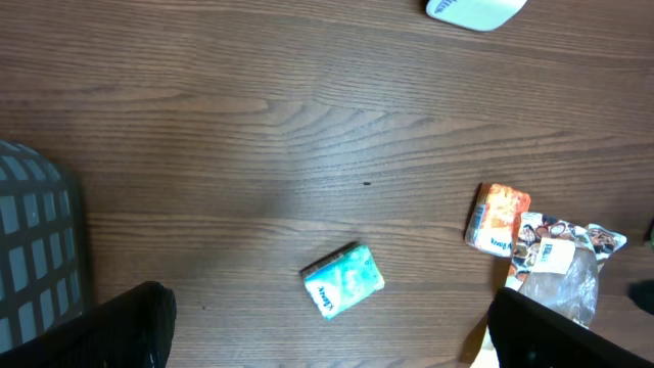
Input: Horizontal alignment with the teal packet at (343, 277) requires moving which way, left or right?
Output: Right
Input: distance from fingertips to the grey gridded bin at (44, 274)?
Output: 24.4 centimetres
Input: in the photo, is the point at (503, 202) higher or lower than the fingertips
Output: Higher
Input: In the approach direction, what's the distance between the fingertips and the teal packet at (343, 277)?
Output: 19.4 centimetres
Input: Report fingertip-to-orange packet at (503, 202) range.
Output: 33.6 centimetres
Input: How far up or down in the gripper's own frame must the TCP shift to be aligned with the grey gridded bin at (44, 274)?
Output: Down 8.6 centimetres
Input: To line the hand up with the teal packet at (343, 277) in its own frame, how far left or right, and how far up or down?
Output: Right 1.5 centimetres; down 16.3 centimetres
